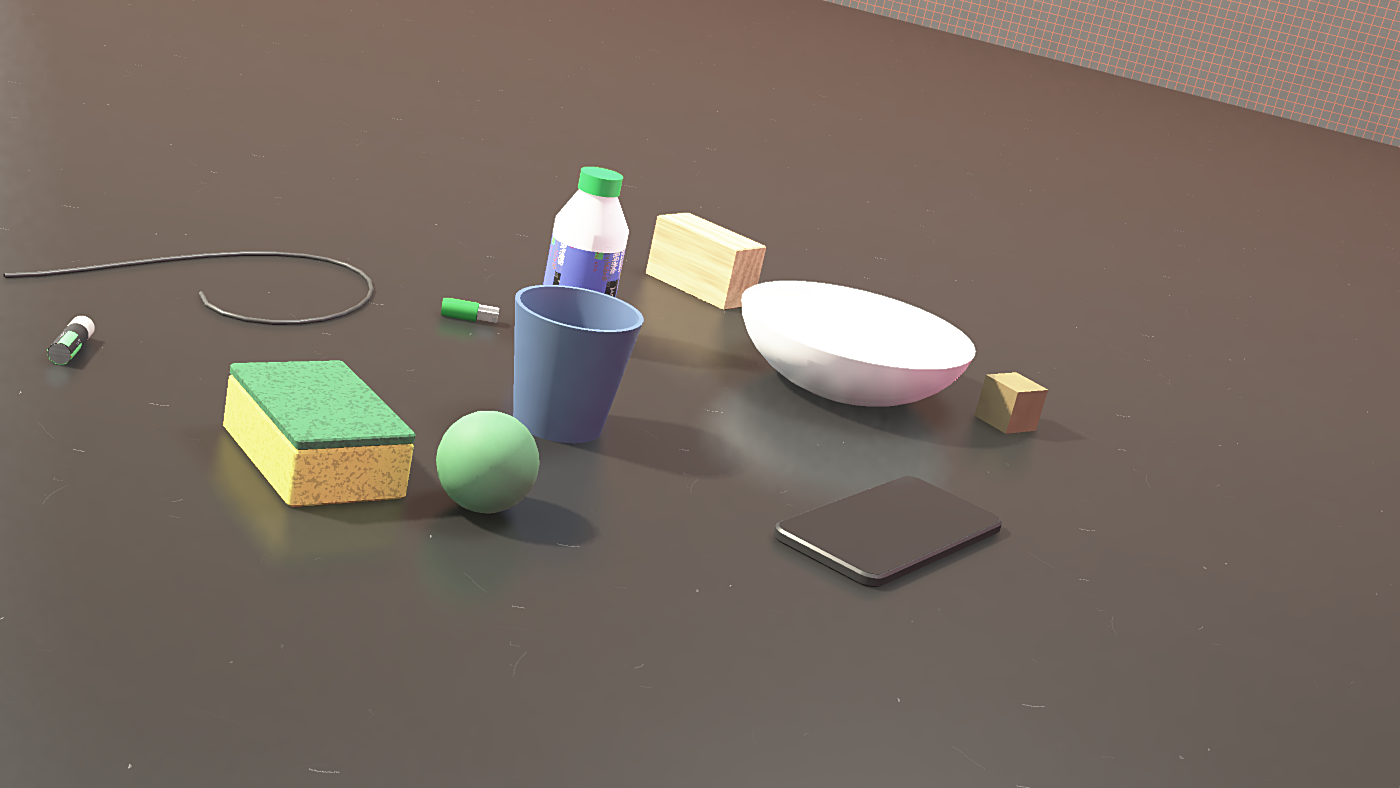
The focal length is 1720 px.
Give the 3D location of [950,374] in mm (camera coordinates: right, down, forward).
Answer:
(178, -14, 1222)

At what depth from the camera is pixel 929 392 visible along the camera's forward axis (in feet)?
4.029

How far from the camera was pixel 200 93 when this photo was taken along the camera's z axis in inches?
67.20

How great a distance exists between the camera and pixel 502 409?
1.104 m

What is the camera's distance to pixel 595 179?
3.964 ft

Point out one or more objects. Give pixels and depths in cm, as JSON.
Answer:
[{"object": "sponge", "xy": [318, 432], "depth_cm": 91.5}, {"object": "plug", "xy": [468, 310], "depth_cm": 124.2}]

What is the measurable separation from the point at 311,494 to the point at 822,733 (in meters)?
0.305

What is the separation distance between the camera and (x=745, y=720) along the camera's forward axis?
80.9 centimetres

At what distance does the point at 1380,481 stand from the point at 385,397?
2.543 ft

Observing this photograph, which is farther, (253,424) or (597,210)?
(597,210)

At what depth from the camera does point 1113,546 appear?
1103 millimetres

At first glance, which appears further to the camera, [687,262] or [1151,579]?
[687,262]

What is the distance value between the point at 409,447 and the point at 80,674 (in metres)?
0.250

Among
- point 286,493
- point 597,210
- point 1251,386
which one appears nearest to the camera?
point 286,493

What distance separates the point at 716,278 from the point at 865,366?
9.58 inches

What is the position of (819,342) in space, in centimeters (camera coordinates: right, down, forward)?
(9.3, -4.0, 133.4)

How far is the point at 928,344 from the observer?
52.02 inches

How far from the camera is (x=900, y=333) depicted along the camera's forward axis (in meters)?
1.338
